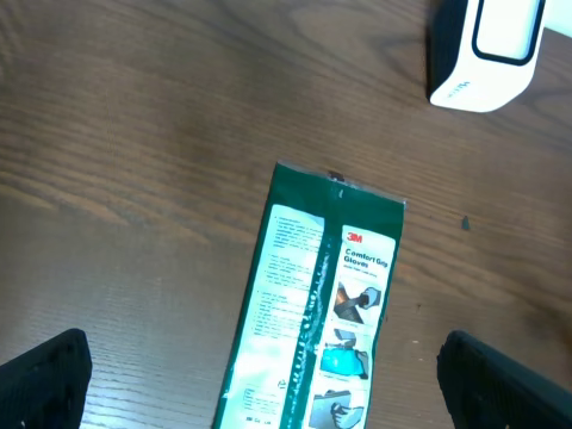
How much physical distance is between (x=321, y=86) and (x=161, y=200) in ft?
0.66

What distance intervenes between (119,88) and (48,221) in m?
0.13

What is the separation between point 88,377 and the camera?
0.09 meters

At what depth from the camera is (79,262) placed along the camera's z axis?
31.5 centimetres

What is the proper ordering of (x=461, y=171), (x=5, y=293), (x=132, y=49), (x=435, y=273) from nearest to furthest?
(x=5, y=293) < (x=132, y=49) < (x=435, y=273) < (x=461, y=171)

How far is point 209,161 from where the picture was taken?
36.0 cm

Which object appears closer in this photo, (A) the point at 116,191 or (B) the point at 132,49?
(A) the point at 116,191

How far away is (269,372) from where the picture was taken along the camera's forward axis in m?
0.34

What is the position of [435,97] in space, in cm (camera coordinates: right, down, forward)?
(16.2, -12.8, 43.0)

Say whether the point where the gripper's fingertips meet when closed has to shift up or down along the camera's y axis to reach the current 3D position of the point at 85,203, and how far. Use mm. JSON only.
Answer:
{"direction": "up", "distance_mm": 44}

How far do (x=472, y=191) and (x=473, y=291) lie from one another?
4.30 inches

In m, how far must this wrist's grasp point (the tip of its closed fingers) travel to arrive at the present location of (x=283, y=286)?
0.26

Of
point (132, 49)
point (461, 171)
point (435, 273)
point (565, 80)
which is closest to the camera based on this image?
point (132, 49)

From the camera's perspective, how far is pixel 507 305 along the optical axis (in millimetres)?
431

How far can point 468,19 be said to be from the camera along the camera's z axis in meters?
0.38

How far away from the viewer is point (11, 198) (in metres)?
0.31

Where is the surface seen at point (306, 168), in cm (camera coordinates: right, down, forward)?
(2.0, -4.5, 38.7)

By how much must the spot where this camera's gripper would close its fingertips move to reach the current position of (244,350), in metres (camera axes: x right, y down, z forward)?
(-0.029, 0.085, 0.241)

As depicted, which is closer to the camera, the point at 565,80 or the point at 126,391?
the point at 126,391

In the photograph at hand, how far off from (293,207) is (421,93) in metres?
0.20

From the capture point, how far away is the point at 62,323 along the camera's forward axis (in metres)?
0.30

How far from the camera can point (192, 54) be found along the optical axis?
0.37m

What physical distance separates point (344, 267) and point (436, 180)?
0.493ft

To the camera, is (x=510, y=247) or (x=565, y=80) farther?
(x=565, y=80)

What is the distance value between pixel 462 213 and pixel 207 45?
0.32 metres

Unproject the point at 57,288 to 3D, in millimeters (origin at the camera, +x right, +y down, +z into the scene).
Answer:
(-189, 62, 308)

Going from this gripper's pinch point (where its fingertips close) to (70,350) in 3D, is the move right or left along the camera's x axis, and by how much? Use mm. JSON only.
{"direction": "left", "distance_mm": 41}
